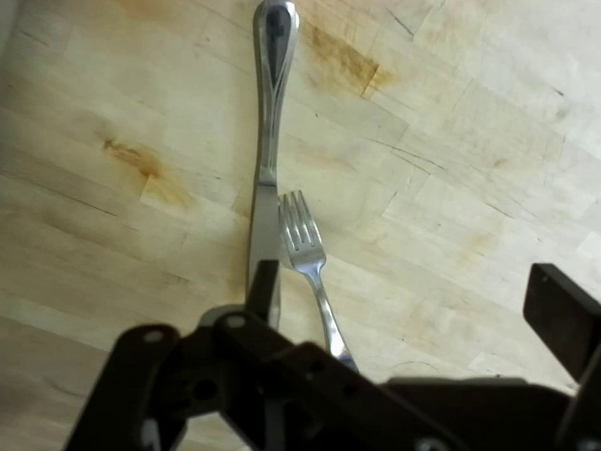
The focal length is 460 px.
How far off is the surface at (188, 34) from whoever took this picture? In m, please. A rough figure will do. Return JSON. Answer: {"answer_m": 0.29}
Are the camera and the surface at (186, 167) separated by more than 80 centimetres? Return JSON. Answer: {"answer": false}
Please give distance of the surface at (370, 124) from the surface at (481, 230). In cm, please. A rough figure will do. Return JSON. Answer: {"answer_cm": 13}
